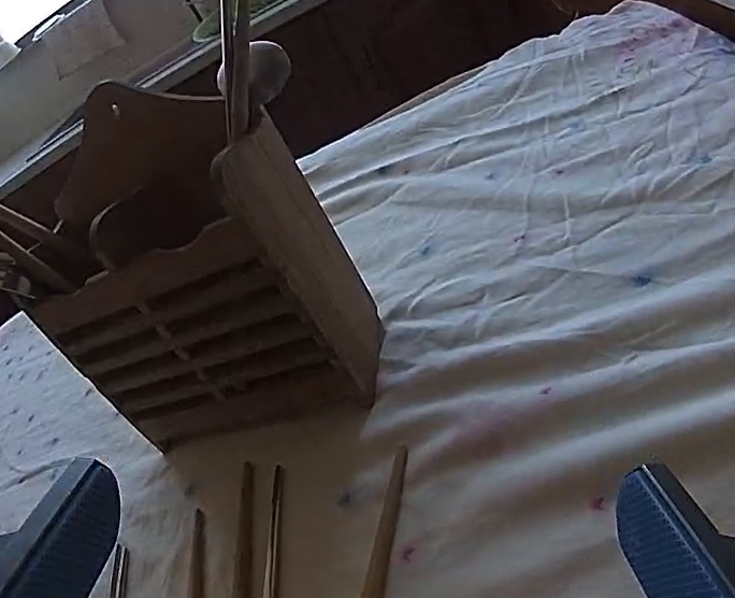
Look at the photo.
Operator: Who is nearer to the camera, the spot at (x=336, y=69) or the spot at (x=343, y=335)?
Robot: spot at (x=343, y=335)
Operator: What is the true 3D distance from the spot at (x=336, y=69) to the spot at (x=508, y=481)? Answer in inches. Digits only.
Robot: 46.8
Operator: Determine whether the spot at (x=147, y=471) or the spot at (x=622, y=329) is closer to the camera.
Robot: spot at (x=622, y=329)
